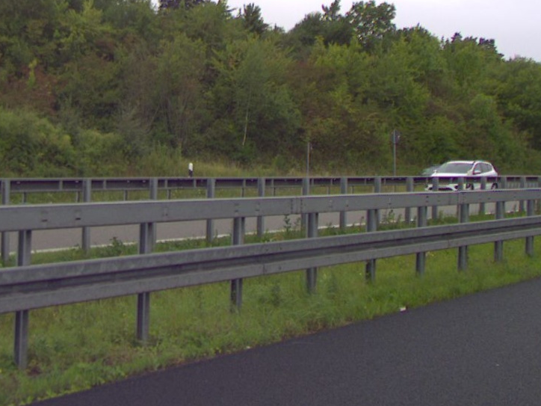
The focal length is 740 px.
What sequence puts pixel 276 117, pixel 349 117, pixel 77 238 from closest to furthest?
pixel 77 238 < pixel 276 117 < pixel 349 117

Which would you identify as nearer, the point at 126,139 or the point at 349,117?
the point at 126,139

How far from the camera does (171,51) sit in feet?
176

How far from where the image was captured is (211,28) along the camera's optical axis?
215 feet

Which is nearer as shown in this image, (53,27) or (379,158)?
(53,27)

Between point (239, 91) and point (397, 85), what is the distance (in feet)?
62.1

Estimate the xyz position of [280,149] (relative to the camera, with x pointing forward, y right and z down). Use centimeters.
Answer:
(6030, 66, -408)

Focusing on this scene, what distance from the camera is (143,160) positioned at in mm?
28640

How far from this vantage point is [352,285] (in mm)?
9475

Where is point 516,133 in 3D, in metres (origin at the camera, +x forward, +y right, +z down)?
(79.90, 23.20, -6.73)

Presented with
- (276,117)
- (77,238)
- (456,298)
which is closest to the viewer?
(456,298)

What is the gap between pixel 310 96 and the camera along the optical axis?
211ft

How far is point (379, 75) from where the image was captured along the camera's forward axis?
73974 mm

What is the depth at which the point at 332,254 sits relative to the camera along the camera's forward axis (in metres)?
8.29

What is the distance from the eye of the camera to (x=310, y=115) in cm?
6316

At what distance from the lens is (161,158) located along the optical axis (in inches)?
1151

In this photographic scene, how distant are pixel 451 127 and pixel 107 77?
32.4m

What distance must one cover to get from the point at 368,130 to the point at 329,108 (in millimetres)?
3819

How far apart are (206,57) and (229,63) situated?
3660 mm

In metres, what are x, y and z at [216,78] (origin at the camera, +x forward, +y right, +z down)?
(62.04, -4.53, -9.99)

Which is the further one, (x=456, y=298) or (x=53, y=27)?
(x=53, y=27)

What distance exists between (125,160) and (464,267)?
1831 cm

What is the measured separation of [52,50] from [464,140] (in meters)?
38.7
